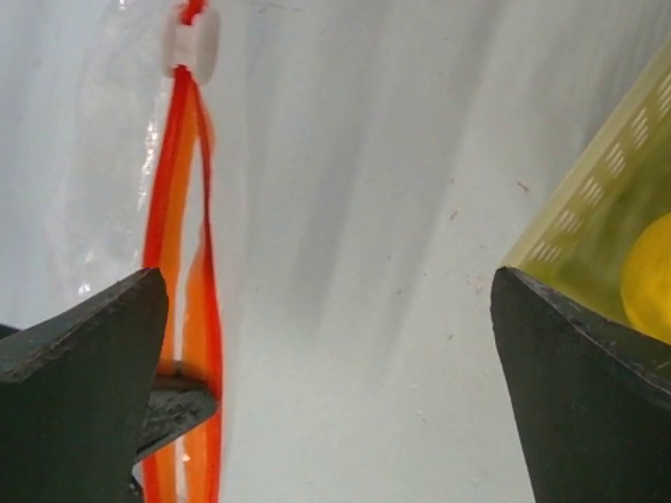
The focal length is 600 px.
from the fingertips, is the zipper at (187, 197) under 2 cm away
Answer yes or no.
No.
